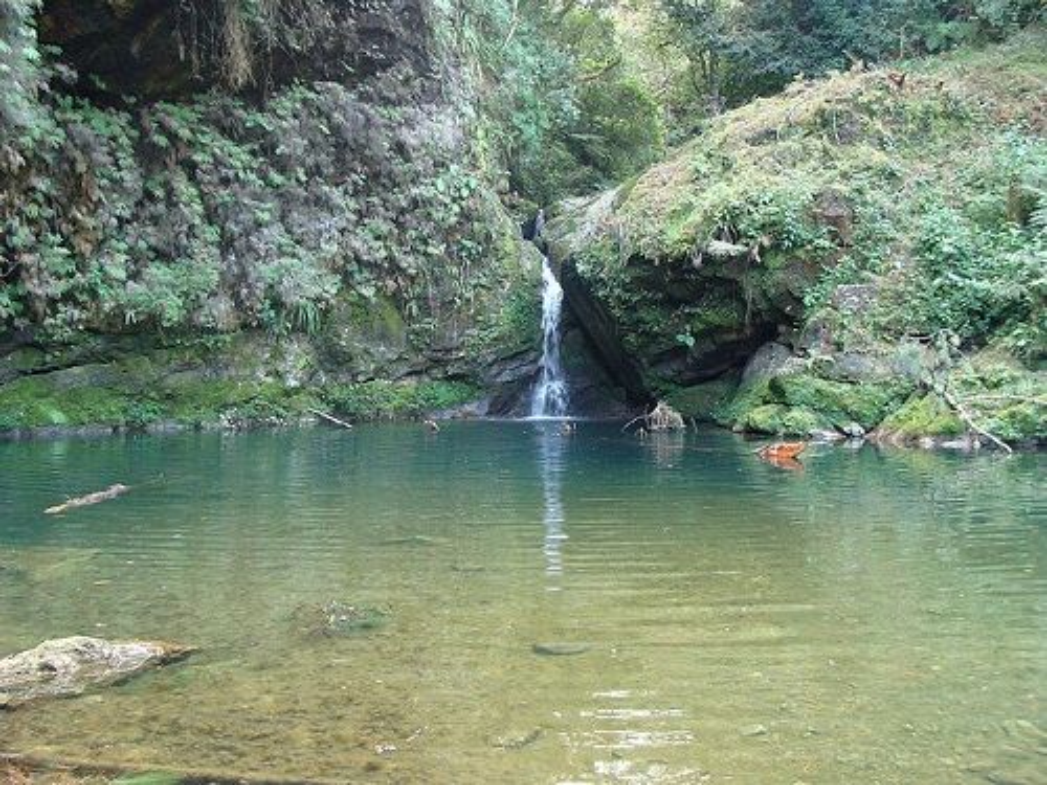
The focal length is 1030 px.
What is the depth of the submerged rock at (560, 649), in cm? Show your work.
Edges: (530, 649), (588, 650)
Physical size ≈ 24.6 cm
Size in the image = √((588 − 530)² + (650 − 649)²) = 58 px
Depth = focal length × physical size ÷ size in the image = 1030 × 24.6 ÷ 58 = 436.9 cm
